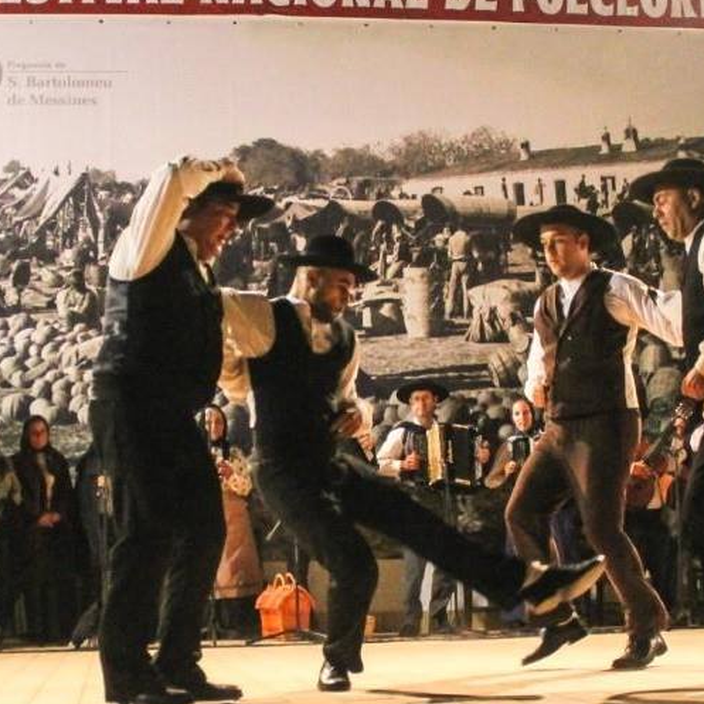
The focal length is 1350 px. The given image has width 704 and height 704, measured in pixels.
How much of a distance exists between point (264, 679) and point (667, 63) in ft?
25.7

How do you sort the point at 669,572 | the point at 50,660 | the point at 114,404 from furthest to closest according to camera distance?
the point at 669,572, the point at 50,660, the point at 114,404

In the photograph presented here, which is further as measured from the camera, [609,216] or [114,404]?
[609,216]

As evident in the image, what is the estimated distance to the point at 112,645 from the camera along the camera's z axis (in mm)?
4180

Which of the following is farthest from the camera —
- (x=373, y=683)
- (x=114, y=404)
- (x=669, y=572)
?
(x=669, y=572)

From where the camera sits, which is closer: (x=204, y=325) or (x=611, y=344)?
(x=204, y=325)

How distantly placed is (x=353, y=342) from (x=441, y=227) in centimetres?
629

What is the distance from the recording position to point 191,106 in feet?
36.7

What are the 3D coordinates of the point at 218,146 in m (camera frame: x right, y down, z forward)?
(-1.10, -1.69, 11.16)

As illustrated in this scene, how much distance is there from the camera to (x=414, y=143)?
11.3 metres

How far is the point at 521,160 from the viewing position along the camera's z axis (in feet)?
37.2

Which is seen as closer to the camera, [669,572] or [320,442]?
[320,442]

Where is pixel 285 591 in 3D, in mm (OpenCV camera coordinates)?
(-486, 1747, 9781)

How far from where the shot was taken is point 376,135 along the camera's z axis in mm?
11267

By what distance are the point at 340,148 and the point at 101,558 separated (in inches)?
156

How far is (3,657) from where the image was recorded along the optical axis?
26.8 feet

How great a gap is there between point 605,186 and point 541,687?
23.6 ft

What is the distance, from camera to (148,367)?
13.6 ft

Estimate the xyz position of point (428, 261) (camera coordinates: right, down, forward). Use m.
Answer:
(0.62, -0.74, 10.98)

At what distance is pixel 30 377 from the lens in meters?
10.5

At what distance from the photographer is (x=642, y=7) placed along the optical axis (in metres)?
11.8

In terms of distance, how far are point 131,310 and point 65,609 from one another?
6.21m

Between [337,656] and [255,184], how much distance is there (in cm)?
670
